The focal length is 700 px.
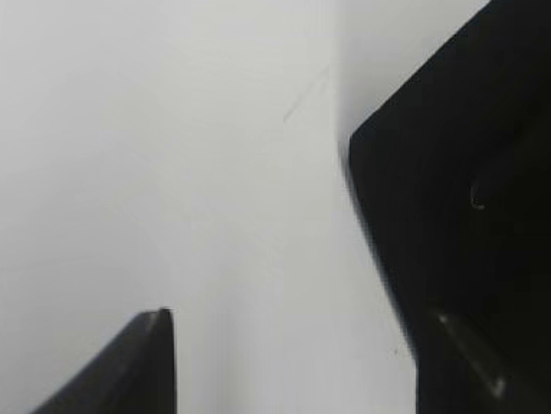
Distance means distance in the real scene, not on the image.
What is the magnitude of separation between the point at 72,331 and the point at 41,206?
0.161 feet

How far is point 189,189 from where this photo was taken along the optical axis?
27.6 cm

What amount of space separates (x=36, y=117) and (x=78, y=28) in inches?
1.79

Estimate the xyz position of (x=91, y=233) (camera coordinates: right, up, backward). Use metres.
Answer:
(-0.068, -0.010, -0.264)

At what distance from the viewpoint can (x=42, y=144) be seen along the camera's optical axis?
0.27 meters

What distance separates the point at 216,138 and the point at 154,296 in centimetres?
7.0

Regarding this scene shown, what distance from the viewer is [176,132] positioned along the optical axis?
0.28 meters

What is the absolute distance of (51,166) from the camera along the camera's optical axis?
10.68 inches

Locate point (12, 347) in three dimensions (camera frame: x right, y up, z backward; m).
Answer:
(-0.089, -0.047, -0.244)

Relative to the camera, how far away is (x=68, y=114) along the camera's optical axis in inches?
11.05

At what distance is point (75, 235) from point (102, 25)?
95 millimetres

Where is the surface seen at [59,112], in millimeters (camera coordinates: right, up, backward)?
(-85, 37, -280)

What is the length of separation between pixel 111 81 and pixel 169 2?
49 millimetres

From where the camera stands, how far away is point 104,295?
25.6 cm

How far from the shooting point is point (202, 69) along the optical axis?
299 millimetres

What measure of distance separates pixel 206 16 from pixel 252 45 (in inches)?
0.95

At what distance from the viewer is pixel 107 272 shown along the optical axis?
25.9 centimetres

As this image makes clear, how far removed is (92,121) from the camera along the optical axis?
281 millimetres
